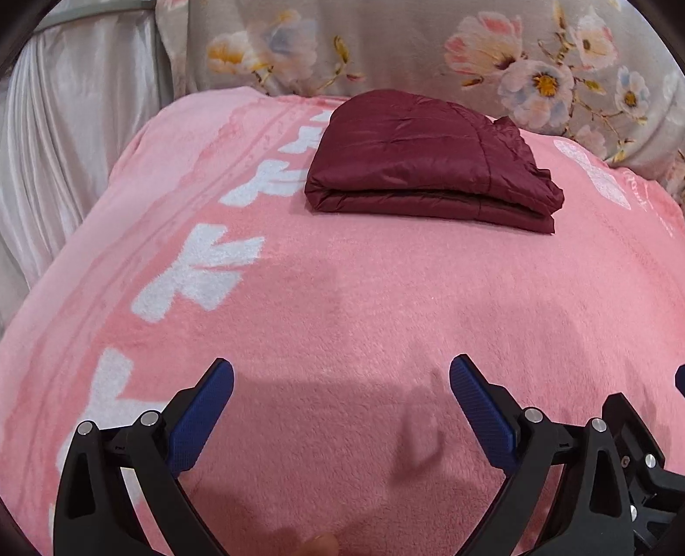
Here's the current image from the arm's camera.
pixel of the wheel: Not in the image.
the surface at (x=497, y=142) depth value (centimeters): 22.4
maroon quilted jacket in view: Y.
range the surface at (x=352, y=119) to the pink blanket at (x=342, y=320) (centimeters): 23.1
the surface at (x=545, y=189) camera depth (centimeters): 18.8
